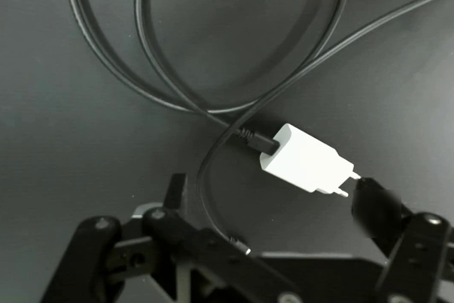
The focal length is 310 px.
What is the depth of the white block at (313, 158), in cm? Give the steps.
Physical size ~ 4.1 cm
Endpoints: (298, 187), (323, 142)
Size in pixels = sqrt((323 - 298)**2 + (187 - 142)**2) = 51 px
Distance from the camera = focal length * physical size / size in pixels = 310 * 4.1 / 51 = 24.9 cm
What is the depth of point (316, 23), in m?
0.21
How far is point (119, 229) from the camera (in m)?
0.11
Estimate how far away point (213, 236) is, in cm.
9.6
